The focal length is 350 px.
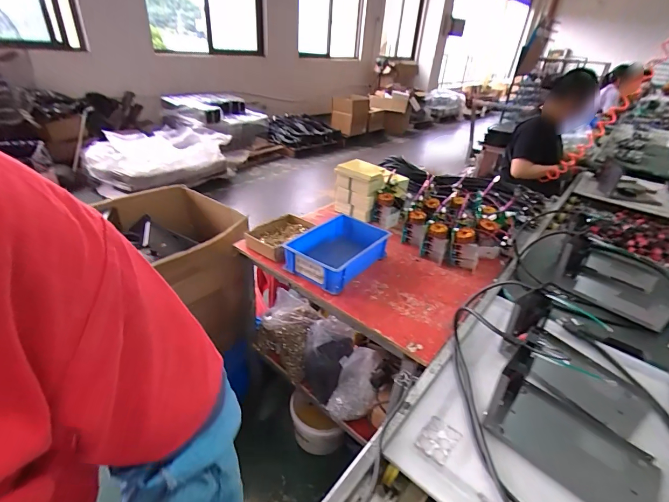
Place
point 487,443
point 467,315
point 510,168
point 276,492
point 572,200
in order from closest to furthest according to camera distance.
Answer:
point 487,443, point 467,315, point 276,492, point 572,200, point 510,168

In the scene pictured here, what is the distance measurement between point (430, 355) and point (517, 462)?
250 millimetres

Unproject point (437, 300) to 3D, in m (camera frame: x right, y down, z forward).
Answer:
(0.283, 0.137, 0.951)

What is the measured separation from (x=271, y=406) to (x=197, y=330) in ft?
4.485

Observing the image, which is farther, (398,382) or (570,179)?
(570,179)

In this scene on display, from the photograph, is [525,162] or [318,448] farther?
[525,162]

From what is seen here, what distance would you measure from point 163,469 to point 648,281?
4.668ft

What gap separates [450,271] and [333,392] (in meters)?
0.543

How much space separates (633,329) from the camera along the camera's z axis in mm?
874

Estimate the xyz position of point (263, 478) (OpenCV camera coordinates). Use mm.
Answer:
(-257, 825, 1261)

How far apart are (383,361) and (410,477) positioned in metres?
0.626

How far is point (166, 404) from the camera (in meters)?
0.224

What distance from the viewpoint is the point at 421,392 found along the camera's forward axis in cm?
67.6

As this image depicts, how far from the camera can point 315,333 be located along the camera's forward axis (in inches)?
45.14

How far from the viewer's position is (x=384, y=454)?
57.6 cm

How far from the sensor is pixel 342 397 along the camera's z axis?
110.1cm

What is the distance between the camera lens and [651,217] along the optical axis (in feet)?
5.635

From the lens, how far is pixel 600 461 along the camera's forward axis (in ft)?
1.954

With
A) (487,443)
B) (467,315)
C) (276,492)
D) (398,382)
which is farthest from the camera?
(276,492)

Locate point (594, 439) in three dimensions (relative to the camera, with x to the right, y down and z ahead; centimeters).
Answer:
(47.1, 34.2, 62.9)

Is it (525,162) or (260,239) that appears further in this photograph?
(525,162)

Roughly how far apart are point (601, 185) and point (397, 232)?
131.0cm

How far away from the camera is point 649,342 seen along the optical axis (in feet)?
2.775
